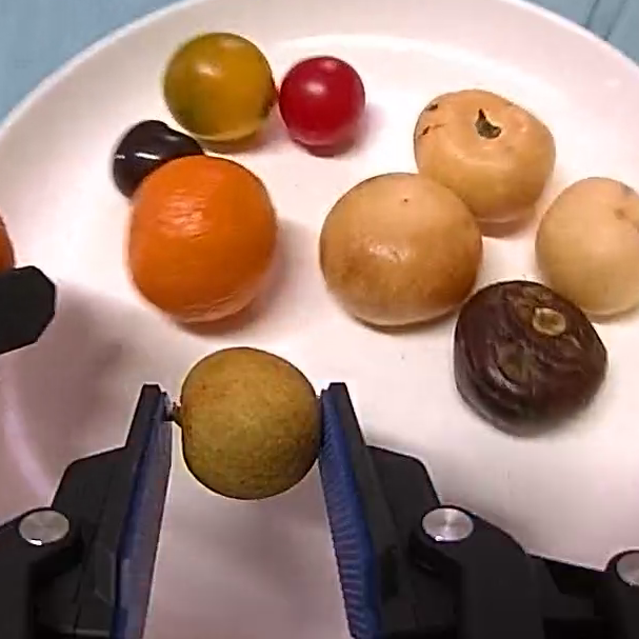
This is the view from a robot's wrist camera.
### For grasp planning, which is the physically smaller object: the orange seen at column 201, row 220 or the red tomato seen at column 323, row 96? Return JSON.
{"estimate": "red tomato"}

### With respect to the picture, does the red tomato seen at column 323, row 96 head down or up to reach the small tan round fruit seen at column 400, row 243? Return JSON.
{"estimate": "down"}

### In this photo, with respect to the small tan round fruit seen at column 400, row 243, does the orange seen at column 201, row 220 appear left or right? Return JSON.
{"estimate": "left"}

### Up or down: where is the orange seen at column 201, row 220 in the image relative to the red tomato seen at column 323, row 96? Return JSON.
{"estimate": "down"}

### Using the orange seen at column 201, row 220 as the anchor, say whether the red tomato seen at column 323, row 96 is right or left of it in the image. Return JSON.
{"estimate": "right"}

